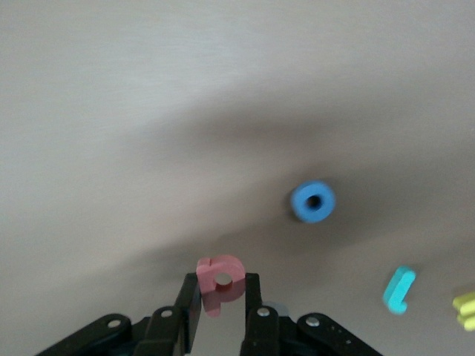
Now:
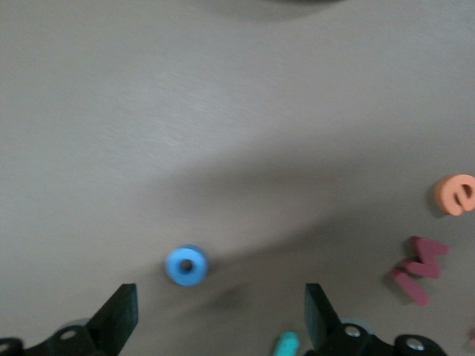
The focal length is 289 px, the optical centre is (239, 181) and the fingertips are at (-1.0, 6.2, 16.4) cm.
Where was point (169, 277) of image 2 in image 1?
[296, 215]
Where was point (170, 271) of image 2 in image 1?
[296, 208]
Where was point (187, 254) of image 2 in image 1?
[313, 190]
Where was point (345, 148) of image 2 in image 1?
out of view
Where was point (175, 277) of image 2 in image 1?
[302, 215]
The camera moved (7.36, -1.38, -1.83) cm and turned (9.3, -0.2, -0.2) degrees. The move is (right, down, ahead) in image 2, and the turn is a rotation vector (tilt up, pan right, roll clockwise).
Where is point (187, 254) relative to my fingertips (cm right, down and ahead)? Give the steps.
Same point in image 1: (313, 190)
Lens distortion: small
With the camera's turn undone = (313, 190) rotated by (-9.3, 0.2, 0.2) degrees = (315, 238)
Disparity in x = 315 - 187 = 128 px
Pixels from centre = 315 - 239 = 76 px
Depth = (focal length * move right - pixels from centre * move ahead) / disparity = (289 * 7.36 - 76 * (-1.83)) / 128 = (2127.04 - (-139.08)) / 128 = 2266.12 / 128 = 17.7 cm
Right of the camera = (x - centre x) * depth / focal length = (187 - 239) * 17.7 / 289 = -3.2 cm
Down from the camera = (y - centre y) * depth / focal length = (254 - 181) * 17.7 / 289 = 4.5 cm
From the fingertips = (right, down, depth) - fingertips = (-3.2, 4.5, 17.7) - (-1.0, 6.2, 16.4) = (-2.2, -1.7, 1.3) cm
If I closed now, would that point be between the fingertips? maybe
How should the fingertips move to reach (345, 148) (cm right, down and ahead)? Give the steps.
Same point in image 1: out of view, so can't triangulate
Depth: about 18.4 cm
Right of the camera = (x - centre x) * depth / focal length = (345 - 239) * 18.4 / 289 = 6.7 cm
Down from the camera = (y - centre y) * depth / focal length = (148 - 181) * 18.4 / 289 = -2.1 cm
From the fingertips = (right, down, depth) - fingertips = (6.7, -2.1, 18.4) - (-1.0, 6.2, 16.4) = (7.7, -8.3, 2.0) cm
If I closed now, would that point be between the fingertips? no
